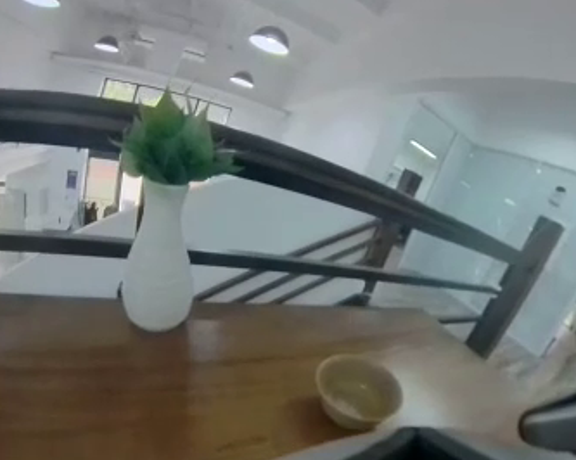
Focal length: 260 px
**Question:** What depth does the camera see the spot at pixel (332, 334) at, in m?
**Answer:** I'd estimate 0.476 metres.

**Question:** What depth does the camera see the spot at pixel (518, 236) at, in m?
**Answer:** I'd estimate 2.666 metres.

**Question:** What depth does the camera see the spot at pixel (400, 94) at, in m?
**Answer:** I'd estimate 3.078 metres.

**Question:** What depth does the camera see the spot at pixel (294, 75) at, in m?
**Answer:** I'd estimate 5.947 metres.

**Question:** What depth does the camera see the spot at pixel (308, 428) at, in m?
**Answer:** I'd estimate 0.268 metres.

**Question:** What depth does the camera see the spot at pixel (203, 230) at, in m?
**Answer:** I'd estimate 2.031 metres.

